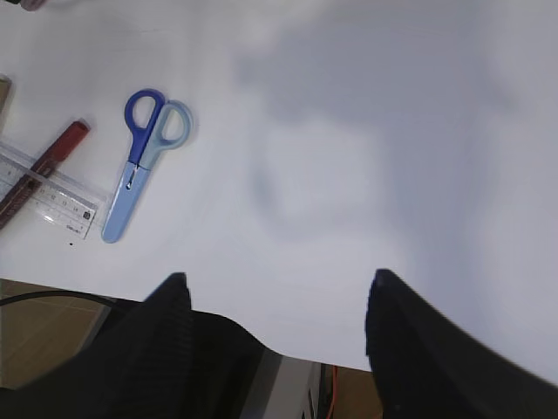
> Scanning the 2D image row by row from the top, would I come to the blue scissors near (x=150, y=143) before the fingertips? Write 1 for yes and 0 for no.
1
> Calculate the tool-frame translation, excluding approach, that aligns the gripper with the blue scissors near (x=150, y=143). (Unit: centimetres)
left: 8.9, down: 2.5
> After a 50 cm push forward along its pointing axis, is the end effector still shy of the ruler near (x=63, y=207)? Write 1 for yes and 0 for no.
0
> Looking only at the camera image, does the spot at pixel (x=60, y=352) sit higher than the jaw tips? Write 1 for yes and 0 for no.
0
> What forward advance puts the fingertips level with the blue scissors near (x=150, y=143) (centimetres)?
20.7
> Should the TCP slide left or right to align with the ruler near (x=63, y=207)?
left
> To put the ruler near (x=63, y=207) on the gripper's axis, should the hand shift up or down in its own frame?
down
